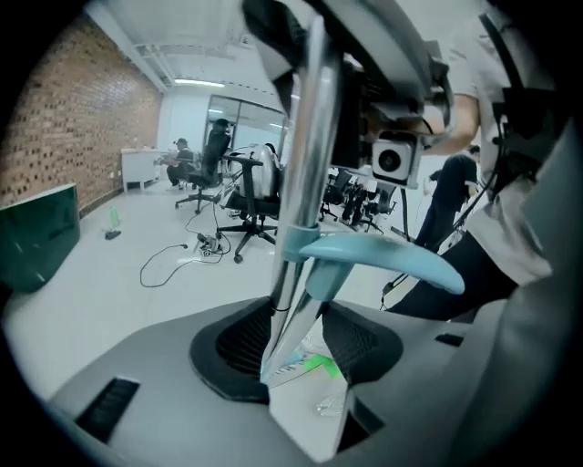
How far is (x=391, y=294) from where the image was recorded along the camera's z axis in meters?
1.202

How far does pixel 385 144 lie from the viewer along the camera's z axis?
0.085 meters

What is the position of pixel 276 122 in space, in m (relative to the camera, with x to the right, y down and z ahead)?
(-0.563, -3.590, 3.840)

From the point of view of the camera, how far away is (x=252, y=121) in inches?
139.03

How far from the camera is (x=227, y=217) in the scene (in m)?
1.568

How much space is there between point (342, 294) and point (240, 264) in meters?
0.796

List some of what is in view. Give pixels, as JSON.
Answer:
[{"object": "metal pole", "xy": [300, 181]}]

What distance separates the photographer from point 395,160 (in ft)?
0.284

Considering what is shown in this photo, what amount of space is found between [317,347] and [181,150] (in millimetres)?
3178

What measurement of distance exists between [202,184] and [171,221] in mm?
556

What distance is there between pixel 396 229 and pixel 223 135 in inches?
154.25

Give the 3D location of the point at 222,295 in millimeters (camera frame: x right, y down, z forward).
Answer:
(-400, 363, 687)

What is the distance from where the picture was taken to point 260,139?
391.5 centimetres

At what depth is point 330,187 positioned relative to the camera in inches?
84.30

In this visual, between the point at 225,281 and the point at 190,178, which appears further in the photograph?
the point at 190,178

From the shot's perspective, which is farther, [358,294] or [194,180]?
[194,180]

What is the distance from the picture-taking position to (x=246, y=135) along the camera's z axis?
12.046 ft

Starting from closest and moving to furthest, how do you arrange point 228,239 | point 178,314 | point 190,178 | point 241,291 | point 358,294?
point 178,314, point 241,291, point 358,294, point 228,239, point 190,178
